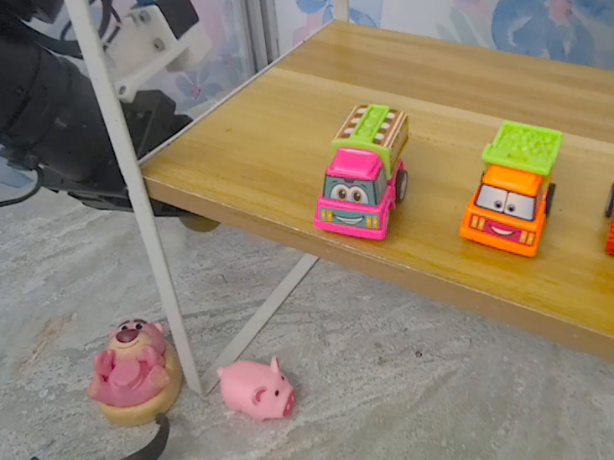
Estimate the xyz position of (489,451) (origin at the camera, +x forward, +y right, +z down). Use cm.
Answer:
(32.4, 11.0, 12.5)

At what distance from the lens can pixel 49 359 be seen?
41.3 cm

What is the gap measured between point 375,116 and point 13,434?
30.0 centimetres

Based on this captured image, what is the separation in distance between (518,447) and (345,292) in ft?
0.547

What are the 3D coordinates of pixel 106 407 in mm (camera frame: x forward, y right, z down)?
(357, -122, 104)

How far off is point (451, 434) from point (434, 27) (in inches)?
15.42

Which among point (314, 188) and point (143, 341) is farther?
point (143, 341)

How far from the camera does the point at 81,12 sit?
230 millimetres

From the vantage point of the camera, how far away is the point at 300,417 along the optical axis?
0.355 m

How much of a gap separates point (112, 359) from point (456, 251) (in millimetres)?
244

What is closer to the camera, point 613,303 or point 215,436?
point 613,303

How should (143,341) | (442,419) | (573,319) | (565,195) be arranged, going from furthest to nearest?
(143,341), (442,419), (565,195), (573,319)

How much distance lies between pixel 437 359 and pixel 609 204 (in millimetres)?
184

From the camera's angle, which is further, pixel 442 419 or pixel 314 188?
pixel 442 419

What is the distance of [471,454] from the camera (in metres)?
0.324

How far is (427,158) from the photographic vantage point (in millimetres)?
268

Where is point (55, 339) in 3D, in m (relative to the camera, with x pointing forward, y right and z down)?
(0.428, -0.180, 0.076)

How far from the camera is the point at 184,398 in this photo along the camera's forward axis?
376 millimetres

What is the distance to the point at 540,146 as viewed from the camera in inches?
8.53

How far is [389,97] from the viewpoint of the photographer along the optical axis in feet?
1.036

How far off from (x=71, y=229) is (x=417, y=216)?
38.4 centimetres

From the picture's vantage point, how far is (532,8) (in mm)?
487

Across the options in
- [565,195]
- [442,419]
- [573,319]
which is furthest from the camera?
[442,419]
